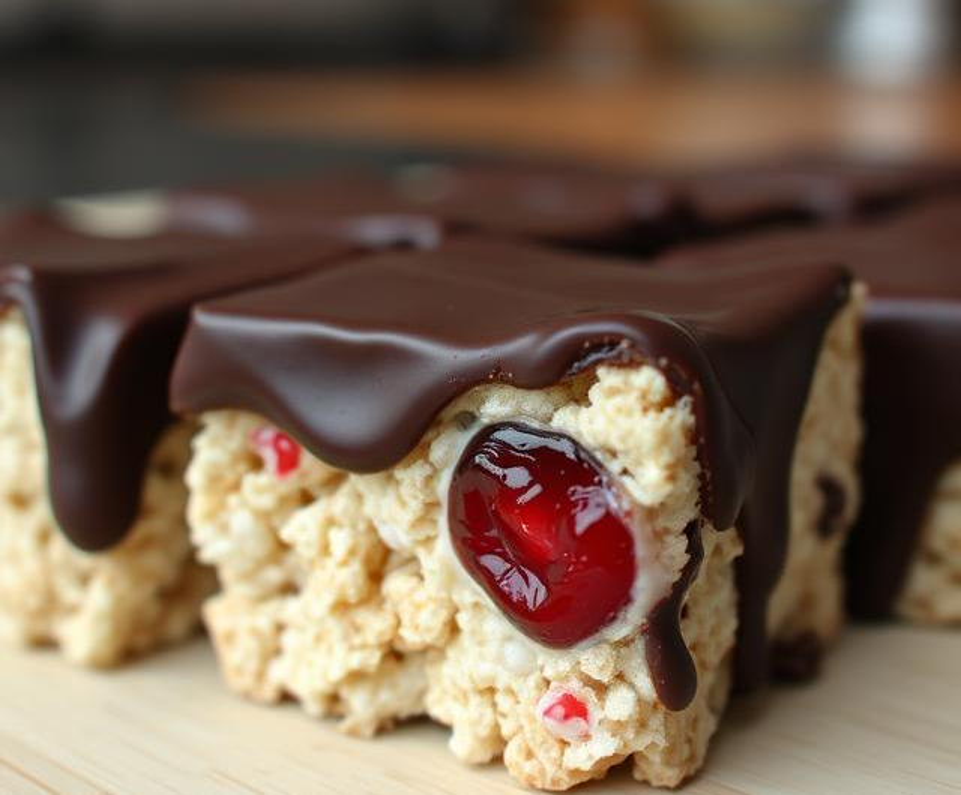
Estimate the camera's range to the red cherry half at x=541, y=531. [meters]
0.188m

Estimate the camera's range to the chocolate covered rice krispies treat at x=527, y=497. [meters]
0.188m

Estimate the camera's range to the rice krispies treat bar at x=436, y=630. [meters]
0.198m

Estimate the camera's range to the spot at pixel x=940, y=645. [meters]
0.222m

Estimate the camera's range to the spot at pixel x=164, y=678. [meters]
0.219m

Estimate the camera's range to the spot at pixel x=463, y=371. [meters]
0.189m

